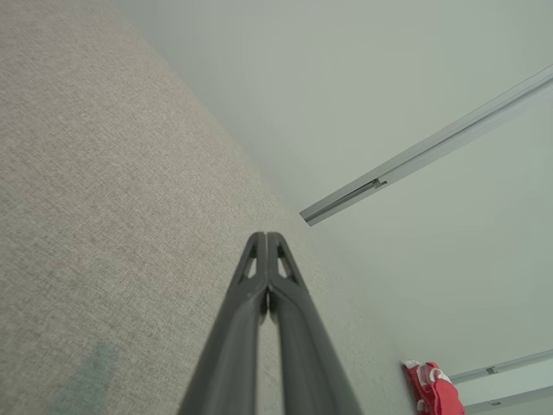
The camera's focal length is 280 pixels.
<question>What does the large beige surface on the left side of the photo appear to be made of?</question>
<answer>It appears to be made of woven fabric or carpet.</answer>
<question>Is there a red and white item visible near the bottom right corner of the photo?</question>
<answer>Yes, a red and white item is visible near the bottom right corner.</answer>
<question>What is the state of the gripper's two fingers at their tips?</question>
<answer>Closed together</answer>
<question>Let me know the depth of the point at x=215, y=41. (Unit: cm)</question>
<answer>Roughly 64.4 cm</answer>
